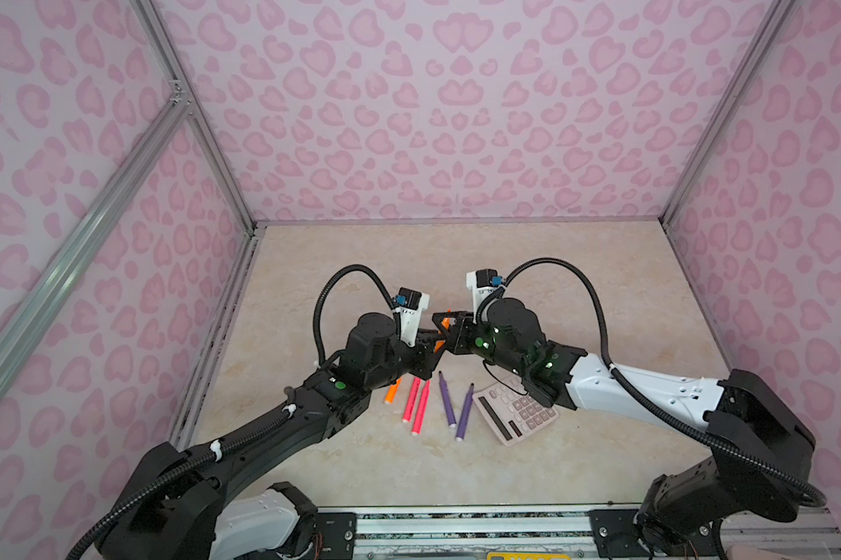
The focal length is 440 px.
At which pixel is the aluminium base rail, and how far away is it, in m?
(614, 529), 0.754 m
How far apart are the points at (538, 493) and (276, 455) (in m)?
0.509
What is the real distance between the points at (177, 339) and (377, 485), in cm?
53.7
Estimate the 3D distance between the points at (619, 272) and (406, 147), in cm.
62.5
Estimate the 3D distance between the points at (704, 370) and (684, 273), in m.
0.303
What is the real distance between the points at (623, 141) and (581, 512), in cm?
82.2
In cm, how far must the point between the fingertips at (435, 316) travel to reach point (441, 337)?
4.9
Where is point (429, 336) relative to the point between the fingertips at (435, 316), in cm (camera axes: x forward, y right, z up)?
-7.3, -1.1, -2.4
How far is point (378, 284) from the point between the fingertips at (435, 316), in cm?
16.0
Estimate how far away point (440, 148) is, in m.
1.096
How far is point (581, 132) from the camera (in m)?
1.064
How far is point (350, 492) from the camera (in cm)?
80.2
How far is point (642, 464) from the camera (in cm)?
83.7
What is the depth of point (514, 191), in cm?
119.8
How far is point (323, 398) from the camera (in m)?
0.589
